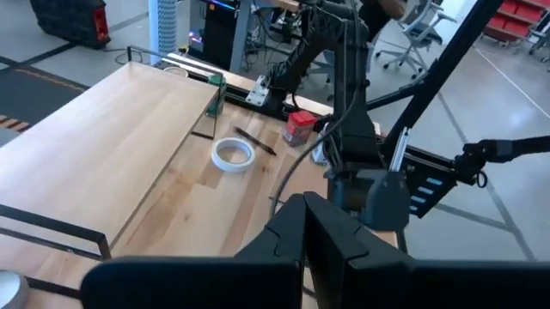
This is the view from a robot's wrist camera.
Which one is closer to the lens, the surface at (468, 178) or the surface at (296, 227), in this image? Format: JSON
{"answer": "surface at (296, 227)"}
Range to the surface at (416, 27), in m? Format: JSON
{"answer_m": 3.32}
What's the range from the camera to the surface at (499, 56), in m? Format: JSON
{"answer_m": 4.64}
Which is at a greater distance from the camera, the surface at (213, 154) or the surface at (446, 112)? Format: JSON
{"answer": "surface at (446, 112)"}
What's the camera's distance to the surface at (279, 37), in m? Format: JSON
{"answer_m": 2.99}
Estimate the true distance between the surface at (416, 27) and the surface at (499, 56). (in m) Format: JSON
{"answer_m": 2.47}
